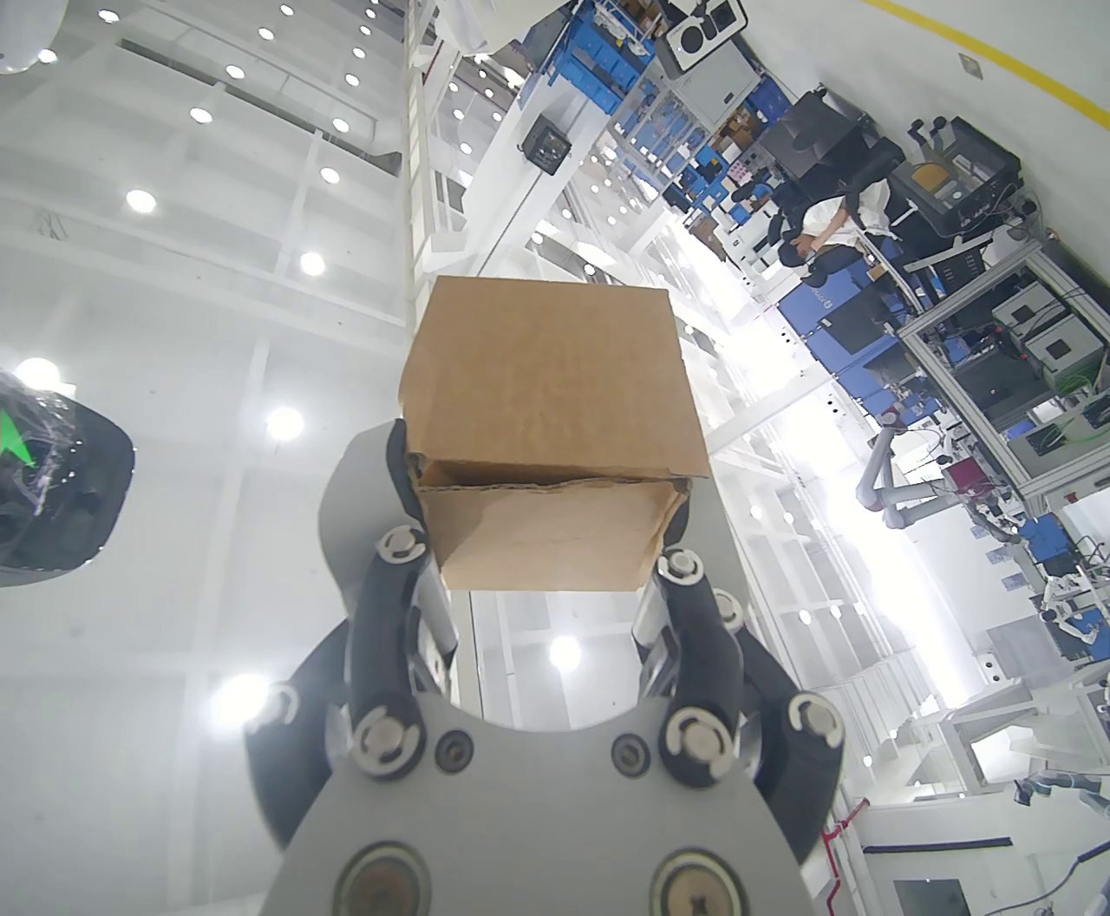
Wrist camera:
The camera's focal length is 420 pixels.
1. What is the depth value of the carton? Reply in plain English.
The z-distance from the camera to the carton is 10.7 centimeters.
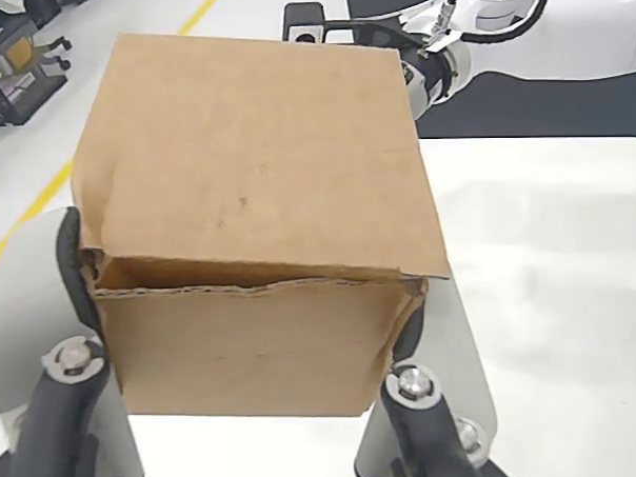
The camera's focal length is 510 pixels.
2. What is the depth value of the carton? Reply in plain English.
The z-distance from the camera to the carton is 10.3 centimeters.
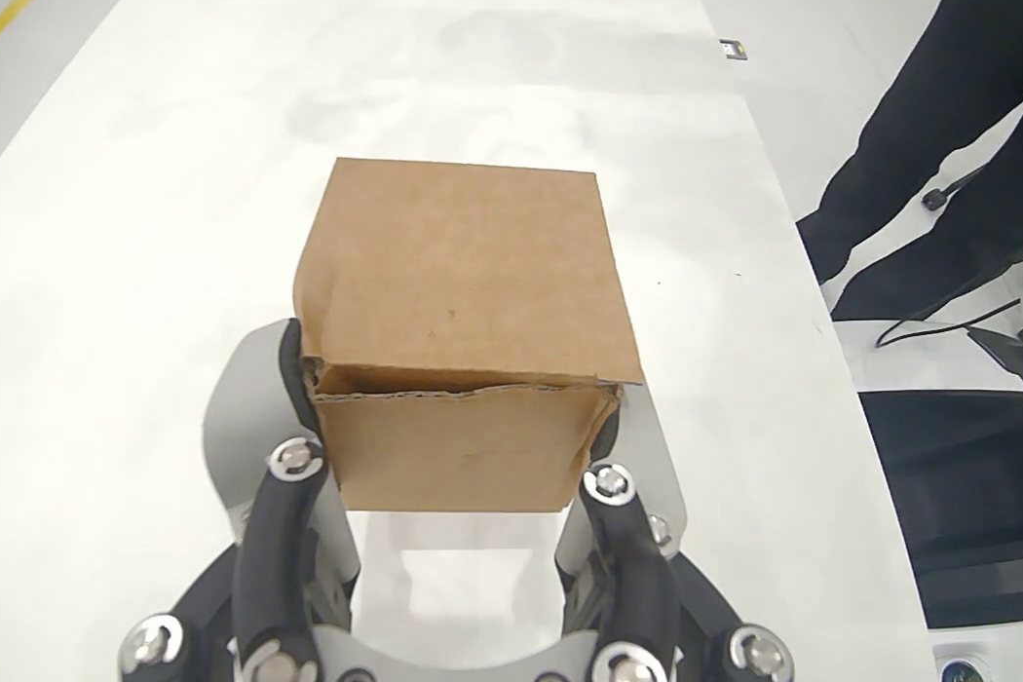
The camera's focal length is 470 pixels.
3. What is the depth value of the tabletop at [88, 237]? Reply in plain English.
The z-distance from the camera to the tabletop is 30.5 centimeters.
